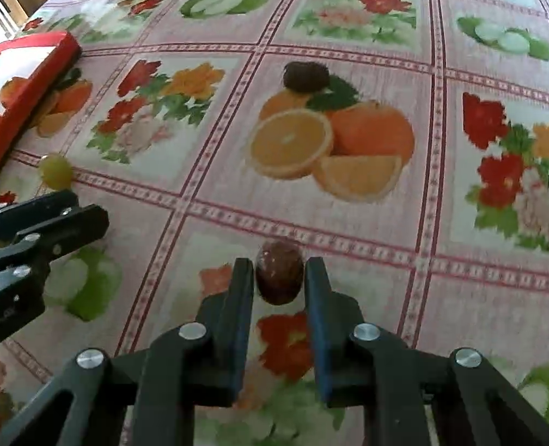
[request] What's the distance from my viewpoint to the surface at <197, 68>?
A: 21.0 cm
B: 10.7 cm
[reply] A
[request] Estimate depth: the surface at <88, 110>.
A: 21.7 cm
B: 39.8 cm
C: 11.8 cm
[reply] A
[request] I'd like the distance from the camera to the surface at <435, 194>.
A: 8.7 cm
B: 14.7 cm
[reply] B
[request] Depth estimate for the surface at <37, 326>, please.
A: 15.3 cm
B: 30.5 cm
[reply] A
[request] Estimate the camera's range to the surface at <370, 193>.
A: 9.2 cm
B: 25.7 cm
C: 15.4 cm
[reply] C
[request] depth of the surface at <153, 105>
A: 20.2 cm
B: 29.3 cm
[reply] A
